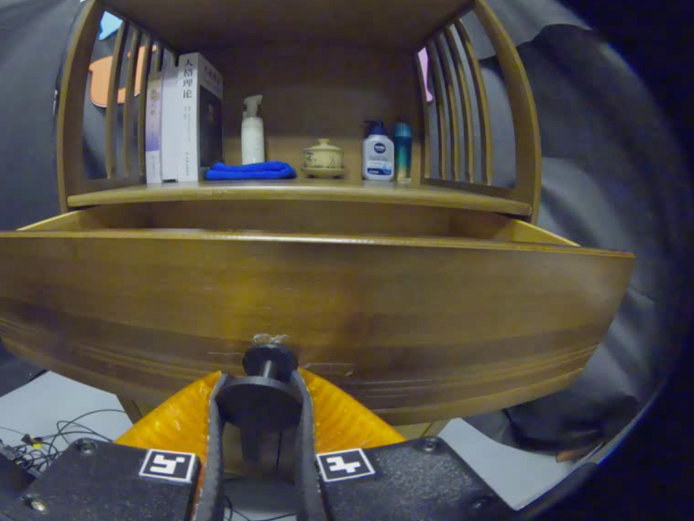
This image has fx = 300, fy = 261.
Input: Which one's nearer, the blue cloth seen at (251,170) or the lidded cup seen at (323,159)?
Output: The blue cloth, by the look of it.
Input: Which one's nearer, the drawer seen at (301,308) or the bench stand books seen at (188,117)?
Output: The drawer, by the look of it.
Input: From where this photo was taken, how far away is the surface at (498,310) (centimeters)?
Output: Roughly 15.8 cm from the viewpoint.
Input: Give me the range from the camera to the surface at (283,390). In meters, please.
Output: Estimated at 0.104 m.
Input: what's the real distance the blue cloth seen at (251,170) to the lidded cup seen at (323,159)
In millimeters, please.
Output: My estimate is 136 mm.
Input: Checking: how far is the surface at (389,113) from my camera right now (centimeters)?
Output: It's 55.1 cm away.
